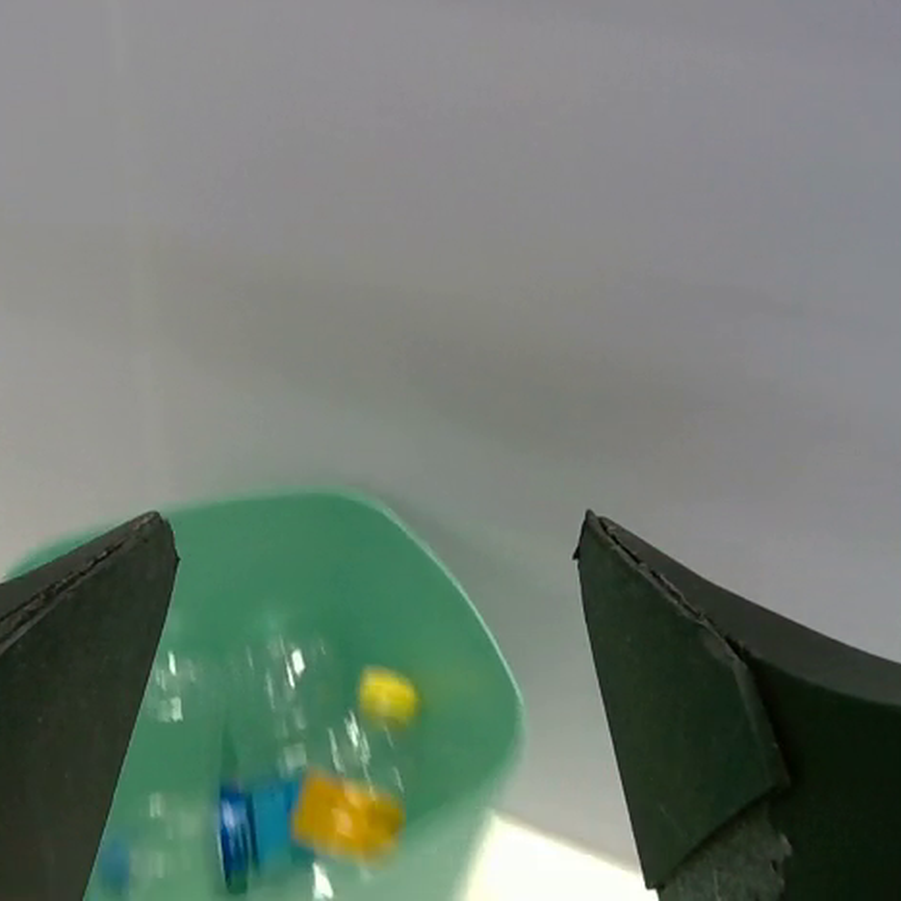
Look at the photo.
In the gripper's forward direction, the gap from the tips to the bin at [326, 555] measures 154 millimeters.
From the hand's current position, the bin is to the left.
